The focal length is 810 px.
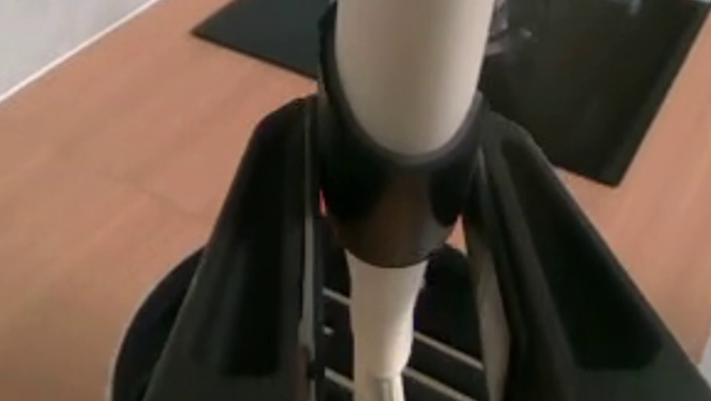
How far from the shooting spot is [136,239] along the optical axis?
0.579 meters

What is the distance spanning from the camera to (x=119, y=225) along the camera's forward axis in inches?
23.26

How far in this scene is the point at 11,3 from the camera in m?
0.697

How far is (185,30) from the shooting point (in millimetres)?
773

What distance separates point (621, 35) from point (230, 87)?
0.359 meters

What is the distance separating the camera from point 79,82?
2.400 feet

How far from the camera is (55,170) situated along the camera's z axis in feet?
2.077

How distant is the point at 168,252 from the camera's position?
568 millimetres

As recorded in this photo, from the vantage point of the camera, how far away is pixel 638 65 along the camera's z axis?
702 millimetres

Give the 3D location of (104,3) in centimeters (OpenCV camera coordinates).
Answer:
(-25.0, -19.5, 78.2)

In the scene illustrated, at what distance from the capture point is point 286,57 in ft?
2.413

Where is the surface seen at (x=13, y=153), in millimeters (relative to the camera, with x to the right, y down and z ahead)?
(-280, -38, 647)

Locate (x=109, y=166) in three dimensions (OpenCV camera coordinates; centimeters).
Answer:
(-19.9, -2.8, 64.0)
